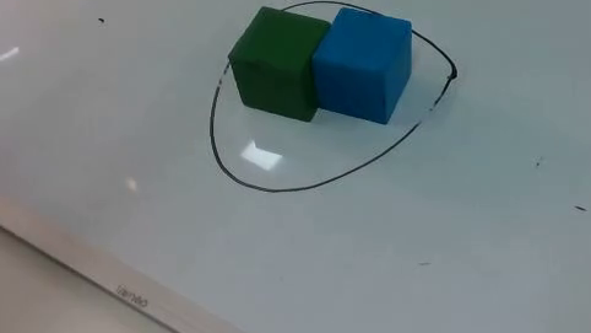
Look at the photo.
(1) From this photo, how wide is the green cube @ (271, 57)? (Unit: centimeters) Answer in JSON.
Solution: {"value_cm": 5.2}
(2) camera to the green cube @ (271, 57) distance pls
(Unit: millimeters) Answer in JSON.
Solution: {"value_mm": 462}
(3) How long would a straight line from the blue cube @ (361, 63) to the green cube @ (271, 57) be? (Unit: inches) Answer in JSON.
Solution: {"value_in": 2.2}
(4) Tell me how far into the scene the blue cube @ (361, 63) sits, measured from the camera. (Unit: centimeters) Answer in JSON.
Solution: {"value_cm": 45.6}
